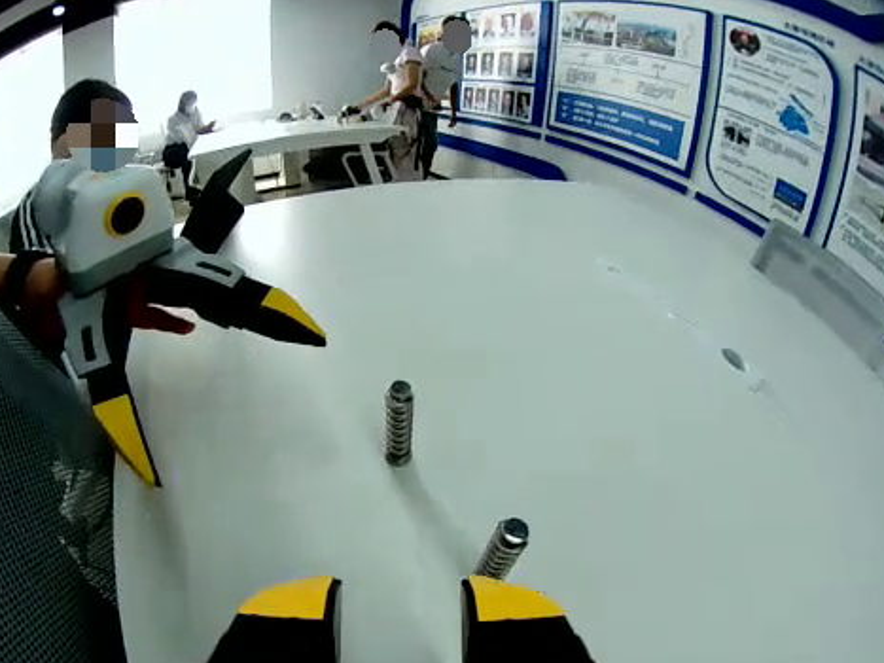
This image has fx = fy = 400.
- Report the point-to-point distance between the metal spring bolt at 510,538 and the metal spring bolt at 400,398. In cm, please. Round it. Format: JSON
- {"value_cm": 9}
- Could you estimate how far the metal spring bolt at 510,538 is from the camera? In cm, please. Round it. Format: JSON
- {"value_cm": 15}
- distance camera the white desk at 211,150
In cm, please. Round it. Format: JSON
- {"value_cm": 159}
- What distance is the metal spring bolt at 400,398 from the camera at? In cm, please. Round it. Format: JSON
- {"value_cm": 21}
